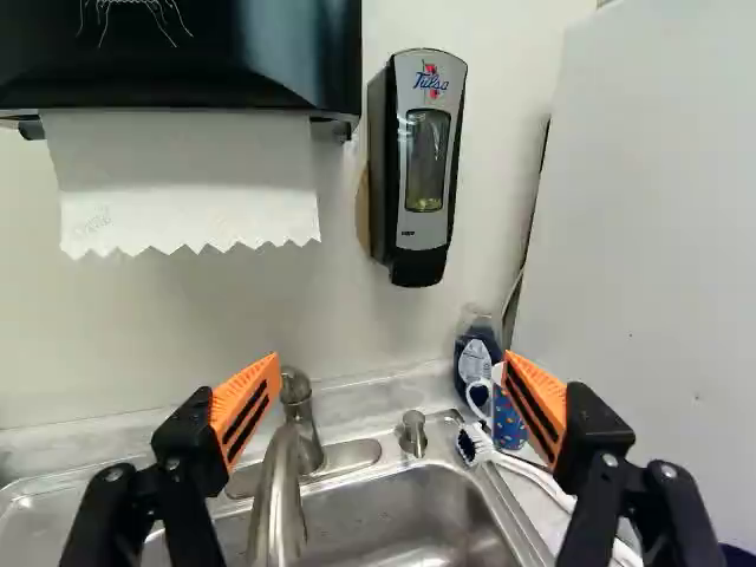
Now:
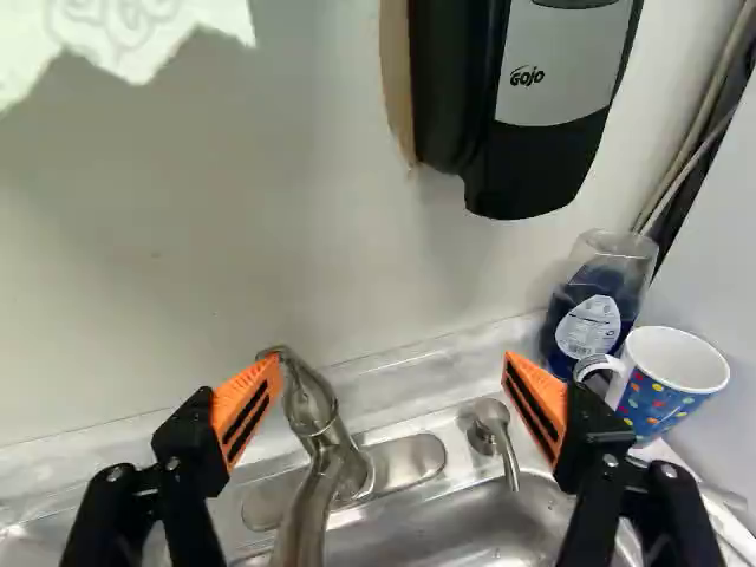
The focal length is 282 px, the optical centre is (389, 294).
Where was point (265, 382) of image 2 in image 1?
on the gripper
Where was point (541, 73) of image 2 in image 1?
[413, 232]
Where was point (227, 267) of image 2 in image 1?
[258, 303]
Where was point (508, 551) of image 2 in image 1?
[430, 551]
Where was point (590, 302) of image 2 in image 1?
[471, 344]
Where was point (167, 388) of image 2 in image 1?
[189, 386]
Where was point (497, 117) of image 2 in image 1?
[397, 245]
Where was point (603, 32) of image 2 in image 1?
[436, 220]
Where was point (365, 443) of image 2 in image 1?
[324, 444]
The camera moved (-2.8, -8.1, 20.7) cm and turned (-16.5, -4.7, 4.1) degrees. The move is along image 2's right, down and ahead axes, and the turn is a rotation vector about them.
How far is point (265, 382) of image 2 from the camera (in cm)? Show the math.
Same point in image 1: it moves with the camera, so can't triangulate
Depth ≈ 16.3 cm
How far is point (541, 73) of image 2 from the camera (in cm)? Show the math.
Same point in image 1: (413, 232)
Lens distortion: small
With the camera's turn undone = (413, 232) rotated by (16.5, 4.7, -4.1) degrees = (433, 134)
Shift in x = 433 - 541 = -108 px
Pixels from centre = 433 - 389 = 44 px
Depth = (focal length × move right - pixels from centre × move ahead) / shift = (282 × (-2.8) - 44 × 20.7) / (-108) = (-789.6 - 910.8) / (-108) = -1700.4 / (-108) = 15.7 cm
